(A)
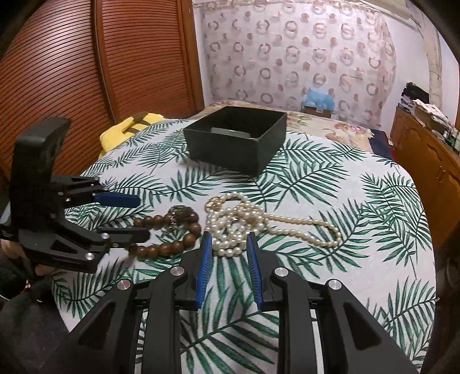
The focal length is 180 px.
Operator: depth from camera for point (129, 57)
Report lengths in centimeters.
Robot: 66.6
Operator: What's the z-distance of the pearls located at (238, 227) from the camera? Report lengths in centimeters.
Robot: 18.1
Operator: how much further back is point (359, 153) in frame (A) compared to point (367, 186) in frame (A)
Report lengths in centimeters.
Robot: 5.7
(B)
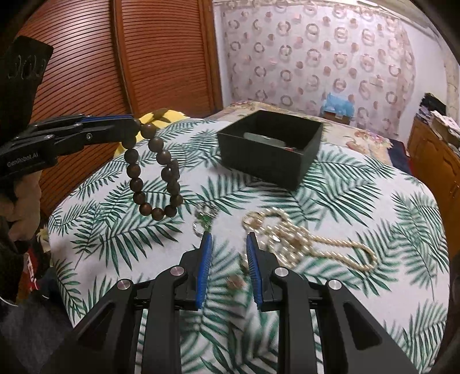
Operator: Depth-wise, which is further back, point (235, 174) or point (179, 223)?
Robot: point (235, 174)
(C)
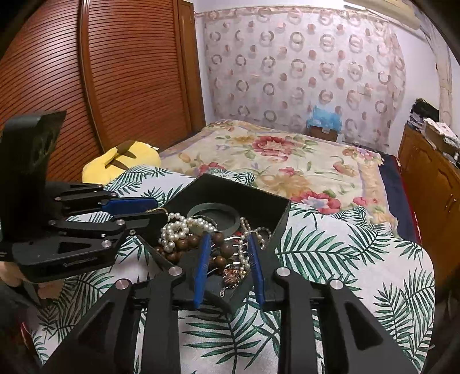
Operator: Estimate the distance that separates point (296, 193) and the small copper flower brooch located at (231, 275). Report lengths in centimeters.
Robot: 59.7
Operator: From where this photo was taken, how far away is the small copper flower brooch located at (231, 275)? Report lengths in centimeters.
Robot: 17.3
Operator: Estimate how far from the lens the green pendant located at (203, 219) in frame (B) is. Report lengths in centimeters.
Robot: 20.2
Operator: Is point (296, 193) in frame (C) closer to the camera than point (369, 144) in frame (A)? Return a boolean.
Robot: True
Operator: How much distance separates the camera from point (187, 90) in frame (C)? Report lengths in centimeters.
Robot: 113.8
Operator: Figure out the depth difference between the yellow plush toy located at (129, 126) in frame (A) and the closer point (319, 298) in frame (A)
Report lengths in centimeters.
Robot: 60.2
